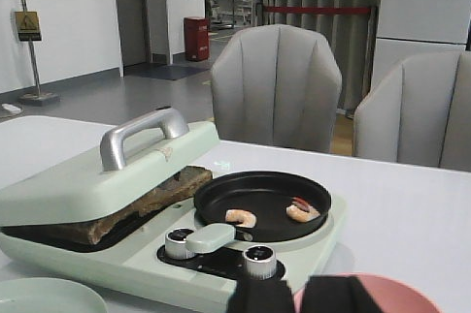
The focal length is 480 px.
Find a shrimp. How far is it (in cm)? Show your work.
Pixel: (247, 219)
Opposite edges: (225, 218), (255, 218)
Size in the image = 255 - 225 = 30 px
Real size ~ 3.5 cm
Distance = focal length * real size / size in the image = 480 * 3.5 / 30 = 56.0 cm
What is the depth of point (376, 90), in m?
1.314
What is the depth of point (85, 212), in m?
0.456
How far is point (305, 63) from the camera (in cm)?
180.2
